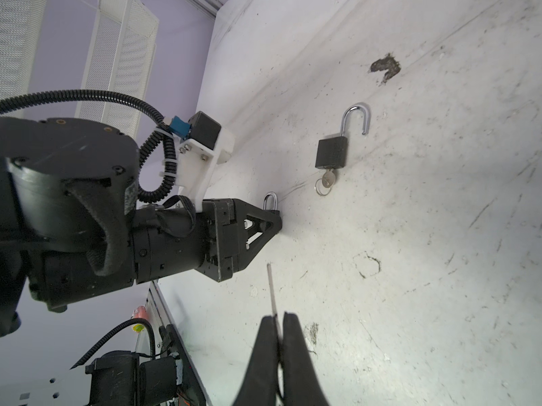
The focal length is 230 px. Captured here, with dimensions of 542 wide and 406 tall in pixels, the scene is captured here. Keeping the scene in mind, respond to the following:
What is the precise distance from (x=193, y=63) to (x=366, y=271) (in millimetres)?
670

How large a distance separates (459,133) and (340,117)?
10.9 cm

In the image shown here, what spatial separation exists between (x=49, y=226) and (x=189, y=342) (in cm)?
37.9

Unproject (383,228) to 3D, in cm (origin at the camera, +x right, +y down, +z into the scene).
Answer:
(9.3, 1.9, 18.6)

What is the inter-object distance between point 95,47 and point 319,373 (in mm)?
675

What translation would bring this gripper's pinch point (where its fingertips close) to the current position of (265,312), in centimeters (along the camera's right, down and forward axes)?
(-0.8, 7.7, 18.6)

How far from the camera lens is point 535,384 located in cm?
11.6

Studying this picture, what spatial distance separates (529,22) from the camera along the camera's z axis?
0.441ft

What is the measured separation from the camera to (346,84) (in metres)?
0.24

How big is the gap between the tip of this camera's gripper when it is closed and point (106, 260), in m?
0.12

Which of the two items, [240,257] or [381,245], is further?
[240,257]

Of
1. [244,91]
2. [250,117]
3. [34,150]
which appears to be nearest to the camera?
[34,150]

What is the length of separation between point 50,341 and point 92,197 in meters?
0.69

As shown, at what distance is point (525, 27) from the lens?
0.444ft

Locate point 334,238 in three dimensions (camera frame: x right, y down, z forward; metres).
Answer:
(0.062, 0.032, 0.221)

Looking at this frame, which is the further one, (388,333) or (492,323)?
(388,333)

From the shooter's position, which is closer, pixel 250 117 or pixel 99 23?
pixel 250 117

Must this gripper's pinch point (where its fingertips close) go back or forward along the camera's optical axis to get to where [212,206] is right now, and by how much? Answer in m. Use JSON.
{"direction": "forward", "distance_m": 0.105}

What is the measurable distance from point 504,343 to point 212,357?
0.35m

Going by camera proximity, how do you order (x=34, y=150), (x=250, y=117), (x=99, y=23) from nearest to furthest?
(x=34, y=150), (x=250, y=117), (x=99, y=23)

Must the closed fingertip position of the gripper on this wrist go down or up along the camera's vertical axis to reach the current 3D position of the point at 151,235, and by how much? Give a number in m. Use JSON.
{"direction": "up", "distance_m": 0.024}

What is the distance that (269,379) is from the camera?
6.3 centimetres

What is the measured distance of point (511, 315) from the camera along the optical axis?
125mm

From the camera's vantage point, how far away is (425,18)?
0.18 metres

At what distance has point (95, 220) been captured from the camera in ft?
0.42

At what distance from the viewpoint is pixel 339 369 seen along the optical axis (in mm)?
199

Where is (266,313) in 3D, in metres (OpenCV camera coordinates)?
(-0.005, 0.125, 0.280)
